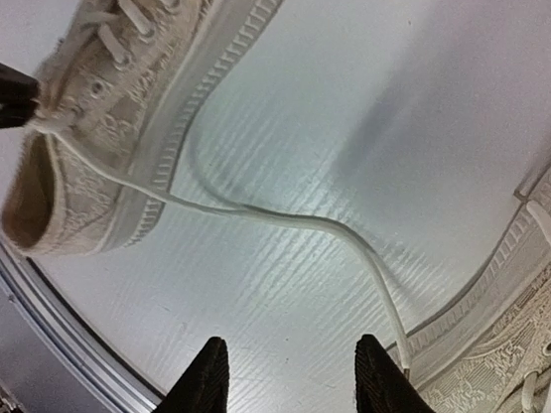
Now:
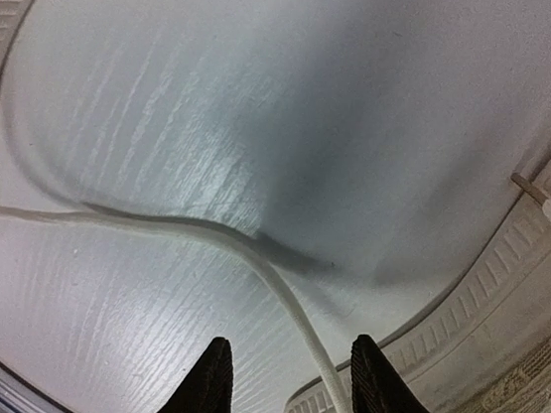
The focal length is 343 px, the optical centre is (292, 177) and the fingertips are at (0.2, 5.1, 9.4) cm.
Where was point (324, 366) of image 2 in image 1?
[396, 334]
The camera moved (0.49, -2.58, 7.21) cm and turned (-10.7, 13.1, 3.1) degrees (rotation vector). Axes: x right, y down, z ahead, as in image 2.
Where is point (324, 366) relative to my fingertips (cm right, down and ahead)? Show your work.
Match in image 1: (396, 334)
Lens distortion: noticeable, but triangulation still works here
Corrected for the turn = (396, 334) rotated by (10.7, -13.1, -3.1) degrees = (317, 254)
Parallax in y = 254 − 366 = -112 px
Pixels from centre = 254 − 177 = 77 px
Depth = (focal length × move down − pixels from centre × move ahead) ÷ parallax = (343 × (-2.58) − 77 × 7.21) ÷ (-112) = (-884.94 − 555.17) ÷ (-112) = -1440.11 ÷ (-112) = 12.9 cm
Right of the camera ≈ 1.3 cm
Down from the camera ≈ 8.0 cm
Offset = (right, down, depth) − fingertips = (1.3, 8.0, 12.9) − (0.2, 5.1, 9.4) = (1.1, 2.9, 3.5) cm
Between the fingers? no
